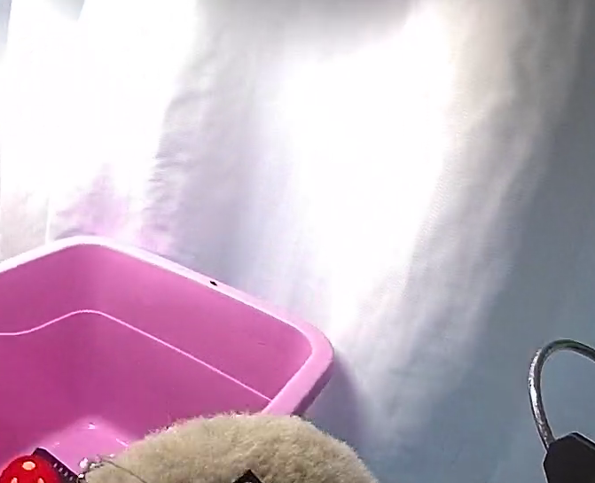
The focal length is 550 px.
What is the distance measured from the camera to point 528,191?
0.872ft

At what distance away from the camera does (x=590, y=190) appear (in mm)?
269

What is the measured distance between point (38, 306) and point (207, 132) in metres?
0.20

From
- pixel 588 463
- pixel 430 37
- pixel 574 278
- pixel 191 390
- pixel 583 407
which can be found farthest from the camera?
pixel 191 390

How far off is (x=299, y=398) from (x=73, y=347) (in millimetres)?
252

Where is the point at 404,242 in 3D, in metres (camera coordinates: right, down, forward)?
(0.063, -0.001, 0.318)

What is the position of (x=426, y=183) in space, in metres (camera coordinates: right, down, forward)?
(0.072, -0.035, 0.302)

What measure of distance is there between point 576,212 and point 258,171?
245 mm

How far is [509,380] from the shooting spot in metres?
0.31

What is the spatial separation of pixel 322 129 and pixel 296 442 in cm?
33.5

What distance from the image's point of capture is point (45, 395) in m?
0.44

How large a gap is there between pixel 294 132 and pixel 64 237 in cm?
21.8

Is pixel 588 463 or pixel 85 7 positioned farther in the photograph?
pixel 85 7

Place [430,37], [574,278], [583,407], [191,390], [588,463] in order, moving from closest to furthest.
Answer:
[588,463] < [430,37] < [574,278] < [583,407] < [191,390]

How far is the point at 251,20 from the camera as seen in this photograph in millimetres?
377

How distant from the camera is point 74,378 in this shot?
462mm

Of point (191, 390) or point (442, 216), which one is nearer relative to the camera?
point (442, 216)

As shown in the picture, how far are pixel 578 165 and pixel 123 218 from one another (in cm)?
33.5

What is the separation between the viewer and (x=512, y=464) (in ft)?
1.29

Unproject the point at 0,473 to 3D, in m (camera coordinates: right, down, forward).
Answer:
(-0.259, 0.193, 0.390)

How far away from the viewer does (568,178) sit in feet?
0.85

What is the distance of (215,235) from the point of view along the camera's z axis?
44.4cm

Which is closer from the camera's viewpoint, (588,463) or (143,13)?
(588,463)
